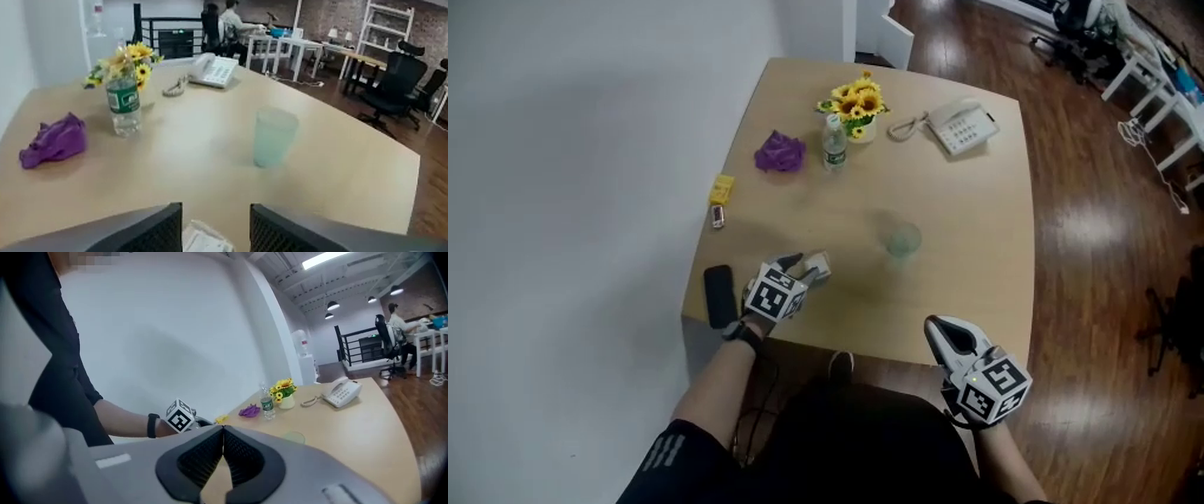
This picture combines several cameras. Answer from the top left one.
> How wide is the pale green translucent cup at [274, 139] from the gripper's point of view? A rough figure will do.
Approx. 3 inches.
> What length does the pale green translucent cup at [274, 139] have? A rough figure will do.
Approx. 4 inches.
